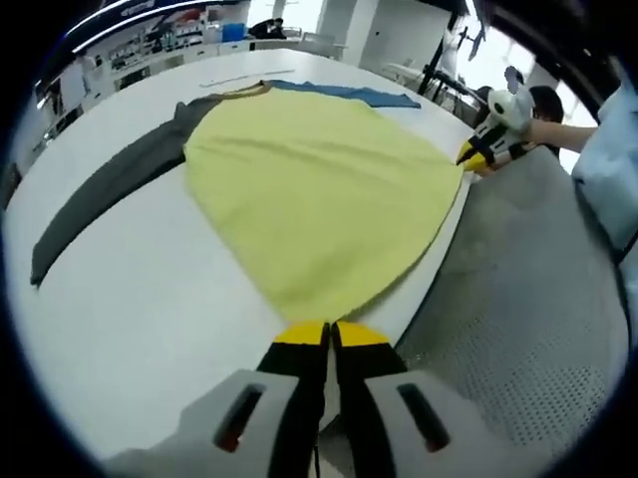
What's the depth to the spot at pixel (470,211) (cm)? 23.4 centimetres
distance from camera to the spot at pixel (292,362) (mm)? 70 millimetres
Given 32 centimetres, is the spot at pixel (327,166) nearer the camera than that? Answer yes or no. Yes
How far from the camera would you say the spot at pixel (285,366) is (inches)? 2.6 inches
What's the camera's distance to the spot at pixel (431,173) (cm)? 27.0 centimetres
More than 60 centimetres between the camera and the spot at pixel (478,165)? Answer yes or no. No
